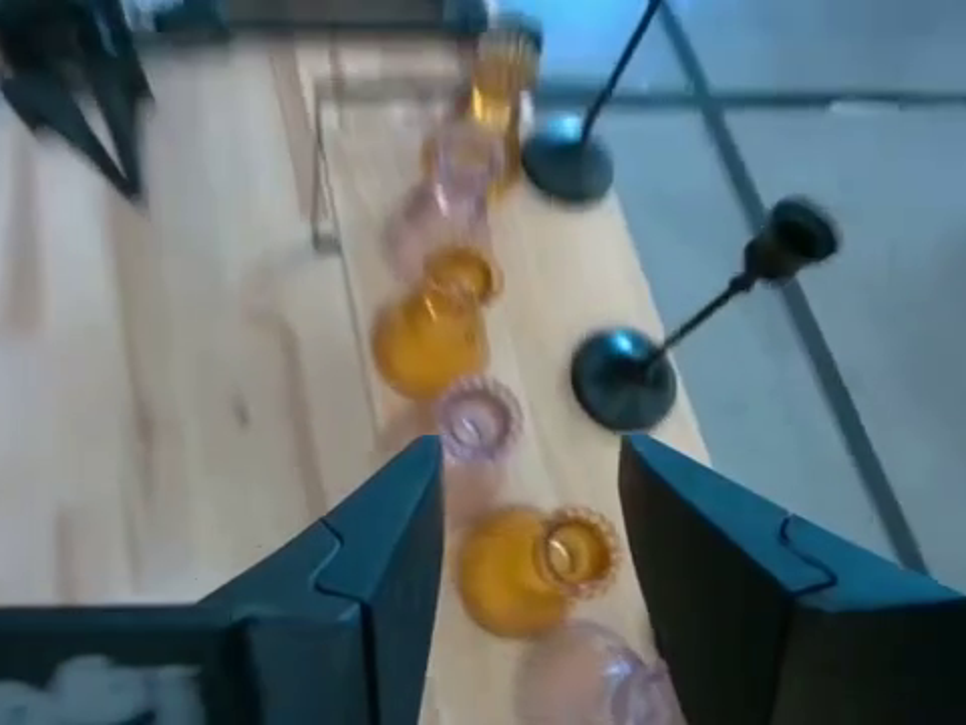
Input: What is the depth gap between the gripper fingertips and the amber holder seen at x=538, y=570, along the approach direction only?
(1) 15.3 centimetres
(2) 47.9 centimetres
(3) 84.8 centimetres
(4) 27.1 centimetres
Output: 1
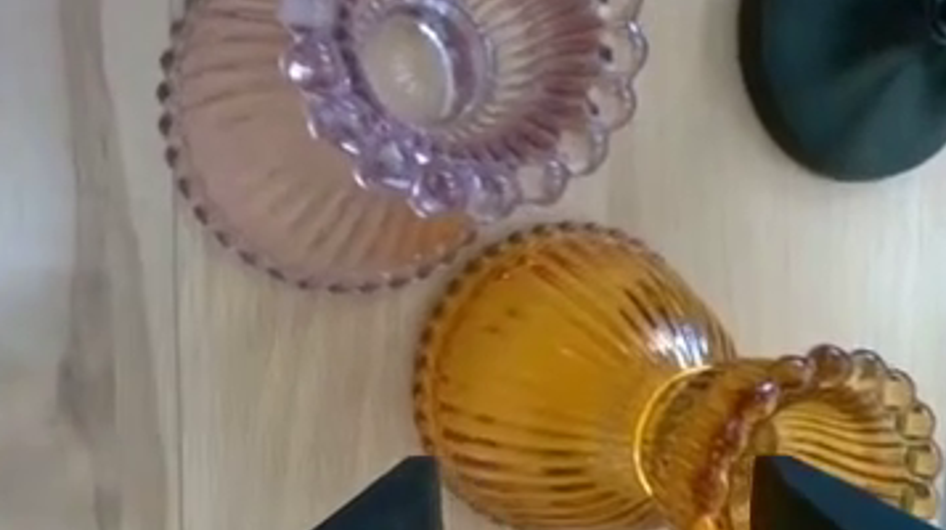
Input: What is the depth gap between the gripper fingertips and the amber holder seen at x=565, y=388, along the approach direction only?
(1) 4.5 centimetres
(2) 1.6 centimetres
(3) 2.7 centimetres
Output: 1
